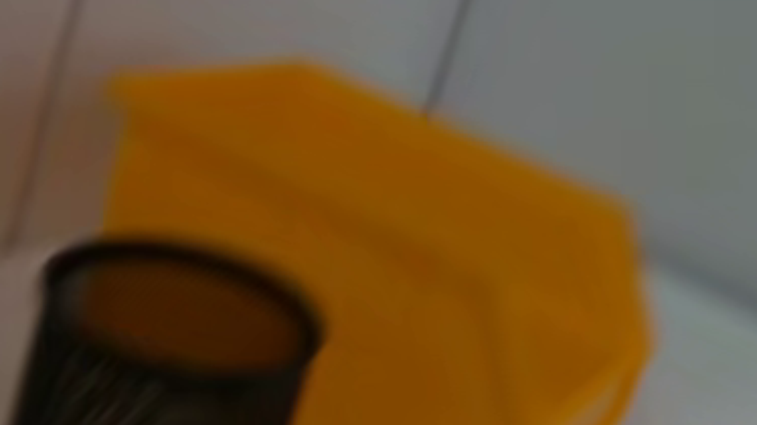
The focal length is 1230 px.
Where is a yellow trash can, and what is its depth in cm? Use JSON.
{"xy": [472, 284], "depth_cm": 43.7}
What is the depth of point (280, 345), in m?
0.388
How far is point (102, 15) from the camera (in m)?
0.563
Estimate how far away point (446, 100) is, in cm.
94.1
